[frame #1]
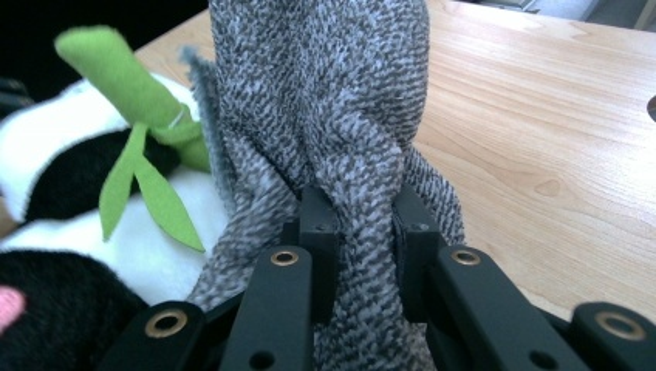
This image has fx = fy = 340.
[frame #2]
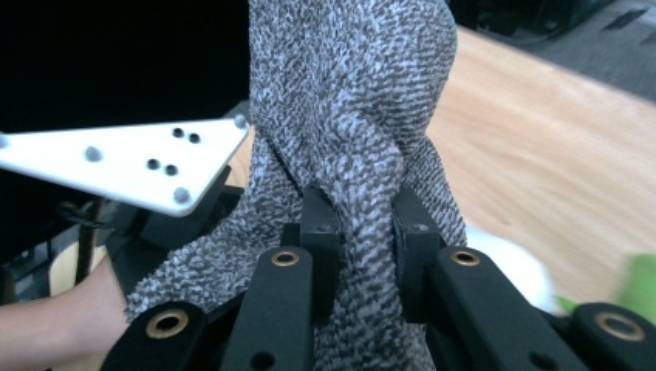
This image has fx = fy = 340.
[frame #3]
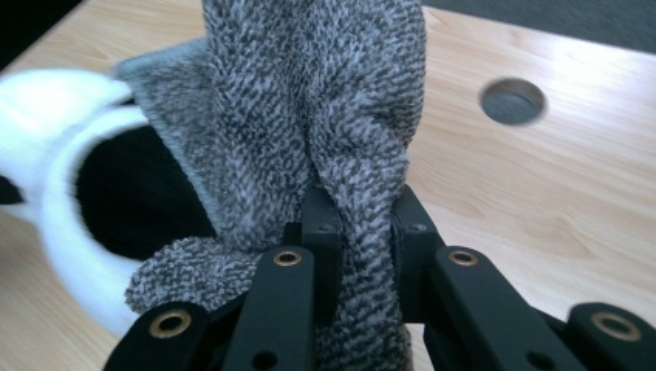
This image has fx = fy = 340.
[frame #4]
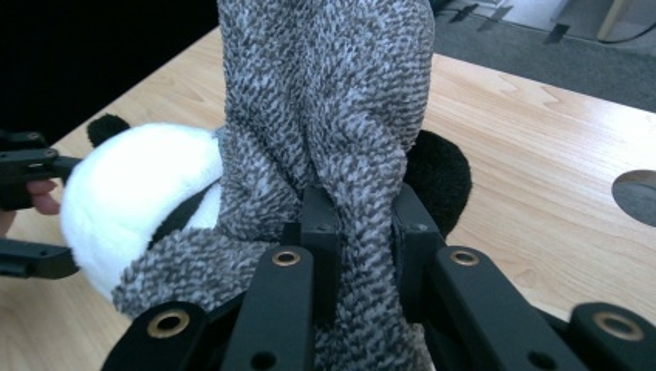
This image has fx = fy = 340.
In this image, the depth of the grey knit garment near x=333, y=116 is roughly 88 mm.
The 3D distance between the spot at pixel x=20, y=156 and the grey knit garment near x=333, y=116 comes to 242 mm.
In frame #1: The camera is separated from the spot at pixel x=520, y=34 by 306 mm.
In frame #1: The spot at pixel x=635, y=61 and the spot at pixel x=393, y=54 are 286 mm apart.
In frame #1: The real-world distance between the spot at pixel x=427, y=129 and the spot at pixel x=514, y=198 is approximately 82 mm.
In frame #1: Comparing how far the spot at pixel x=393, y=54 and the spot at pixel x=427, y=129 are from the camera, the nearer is the spot at pixel x=393, y=54.
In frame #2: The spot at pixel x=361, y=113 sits 87 mm from the camera.
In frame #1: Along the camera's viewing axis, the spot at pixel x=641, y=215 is 184 mm out.
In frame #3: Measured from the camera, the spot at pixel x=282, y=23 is 93 mm away.
